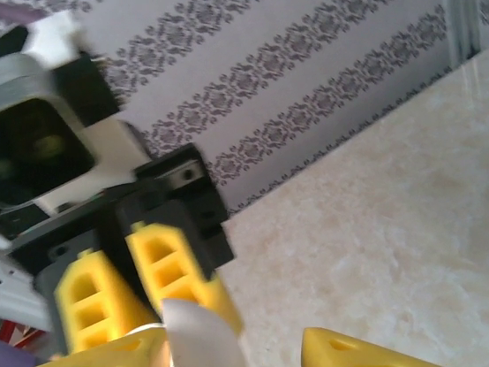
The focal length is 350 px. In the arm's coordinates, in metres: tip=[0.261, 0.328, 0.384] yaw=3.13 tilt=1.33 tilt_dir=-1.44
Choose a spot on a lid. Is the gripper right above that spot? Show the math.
Lid: at (203, 360)
Going straight down, the gripper lands at: (241, 349)
Error right in the picture ≈ -0.009 m
Error up in the picture ≈ -0.003 m
Picture right, in the arm's axes = (cos(yaw), sin(yaw)) = (cos(3.13), sin(3.13)) = (-1.000, 0.012)
Picture up, in the arm's axes = (-sin(yaw), cos(yaw)) = (-0.012, -1.000)
Move = error right * picture right + error up * picture up = -0.009 * (-1.000, 0.012) + (-0.003) * (-0.012, -1.000) = (0.009, 0.003) m
Target = tip + move = (0.261, 0.328) + (0.009, 0.003) = (0.270, 0.331) m
Distance to move = sqrt(0.009^2 + 0.003^2) = 0.009 m
Lined up (within 0.02 m)? 0.009 < 0.02, so yes
